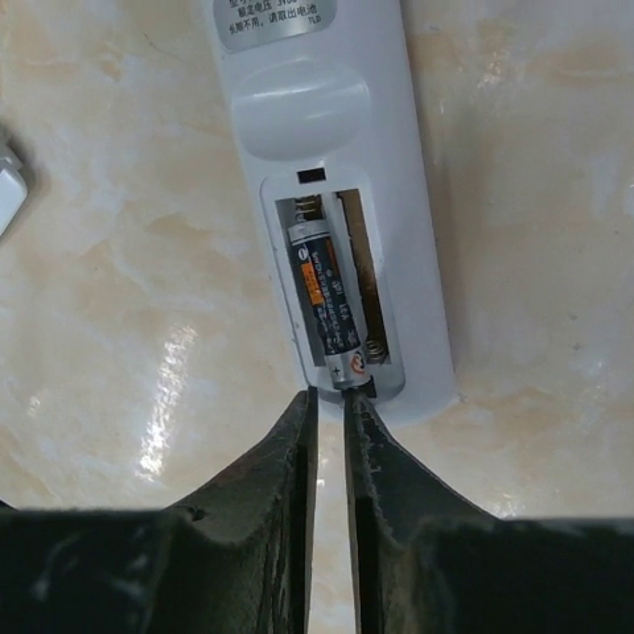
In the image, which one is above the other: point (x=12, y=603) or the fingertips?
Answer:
The fingertips
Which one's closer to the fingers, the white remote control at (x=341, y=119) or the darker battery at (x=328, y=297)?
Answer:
The darker battery
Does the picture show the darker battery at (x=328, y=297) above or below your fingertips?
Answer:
Above
